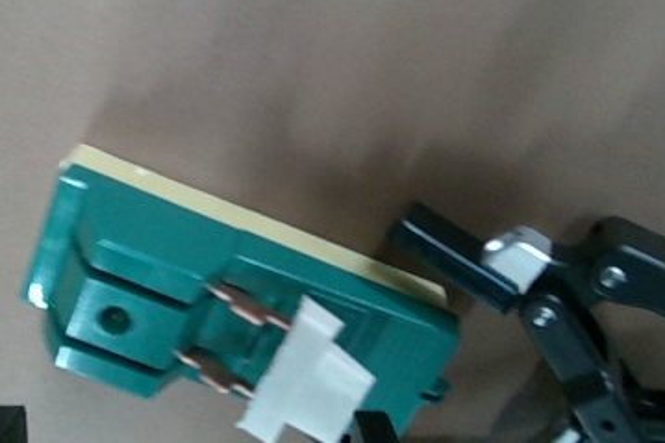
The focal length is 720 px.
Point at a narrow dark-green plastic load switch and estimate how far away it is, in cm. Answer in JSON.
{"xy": [165, 282], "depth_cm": 18.1}
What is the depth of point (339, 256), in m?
0.204
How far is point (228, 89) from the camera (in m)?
0.205
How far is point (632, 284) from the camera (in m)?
0.166
